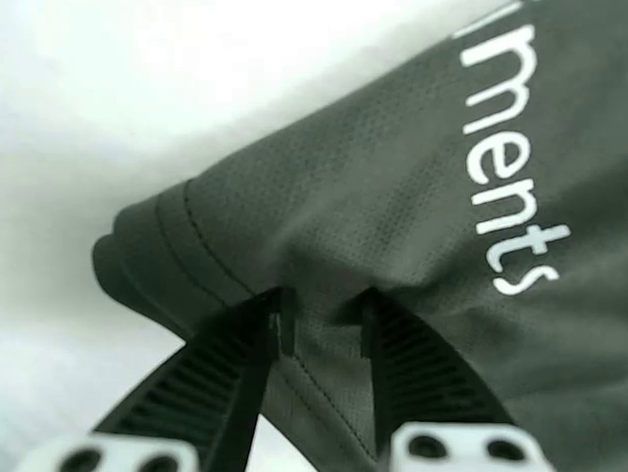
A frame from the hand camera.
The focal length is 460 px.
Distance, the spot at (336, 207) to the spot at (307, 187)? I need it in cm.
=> The distance is about 1.0 cm.
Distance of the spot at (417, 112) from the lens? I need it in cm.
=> The depth is 11.2 cm.
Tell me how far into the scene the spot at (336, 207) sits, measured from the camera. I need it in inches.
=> Its depth is about 4.7 in.
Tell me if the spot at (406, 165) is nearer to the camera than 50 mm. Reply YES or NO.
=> NO
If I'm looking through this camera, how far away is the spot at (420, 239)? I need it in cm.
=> 12.6 cm from the camera.
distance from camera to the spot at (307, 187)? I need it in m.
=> Somewhere near 0.116 m.
